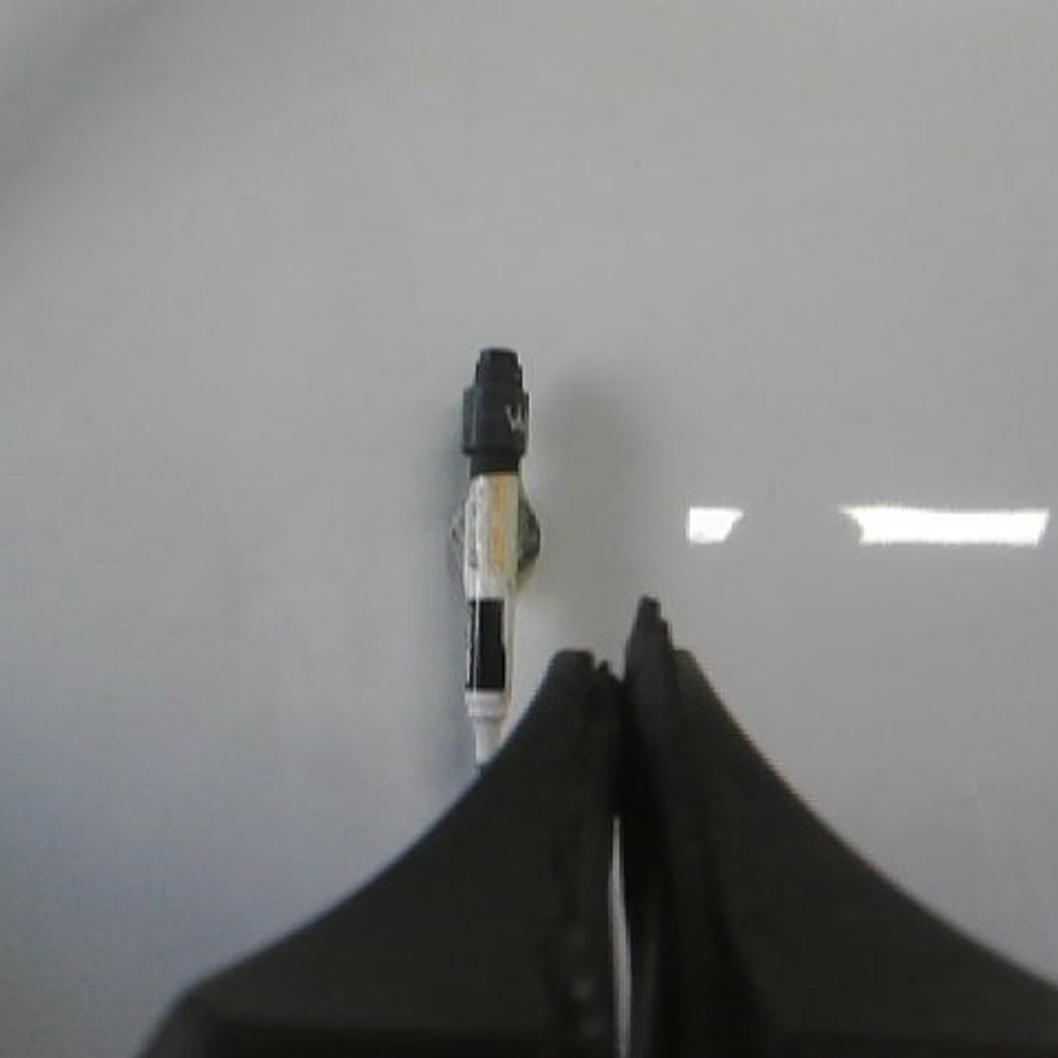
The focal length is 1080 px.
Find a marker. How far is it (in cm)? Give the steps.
Position in the image: (497, 538)
Edge pixels: (491, 349), (505, 716)
Size in pixels = √((505 − 491)² + (716 − 349)²) = 367 px
Physical size ≈ 11.9 cm
Depth = focal length × physical size ÷ size in pixels = 1080 × 11.9 ÷ 367 = 35.0 cm
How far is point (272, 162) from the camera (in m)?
0.39
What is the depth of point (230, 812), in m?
0.36
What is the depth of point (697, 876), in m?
0.08
